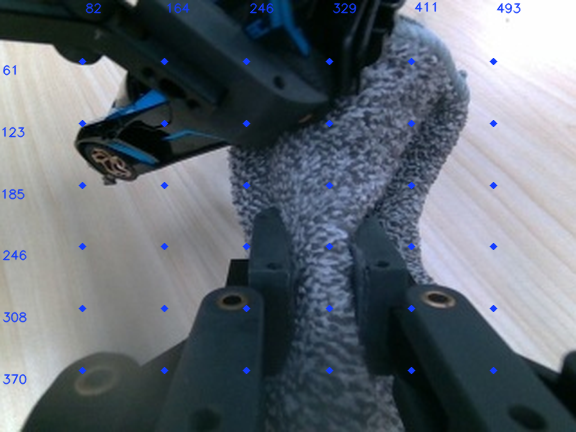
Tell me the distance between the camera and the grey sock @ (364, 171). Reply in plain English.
Its depth is about 87 mm.
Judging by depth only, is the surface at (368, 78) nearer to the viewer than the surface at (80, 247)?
Yes.
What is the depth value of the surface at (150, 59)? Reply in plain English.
74 mm, roughly.
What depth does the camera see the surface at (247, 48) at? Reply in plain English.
76 mm, roughly.
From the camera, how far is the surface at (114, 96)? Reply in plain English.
Somewhere near 285 mm.
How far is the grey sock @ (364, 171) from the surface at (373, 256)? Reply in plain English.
That's roughly 20 mm.
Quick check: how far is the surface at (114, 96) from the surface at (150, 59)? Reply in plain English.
It's about 241 mm.
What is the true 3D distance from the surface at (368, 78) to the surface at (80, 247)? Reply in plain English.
Just about 198 mm.
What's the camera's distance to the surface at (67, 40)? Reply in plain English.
The depth is 70 mm.
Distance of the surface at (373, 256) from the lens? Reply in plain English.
I'd estimate 78 mm.
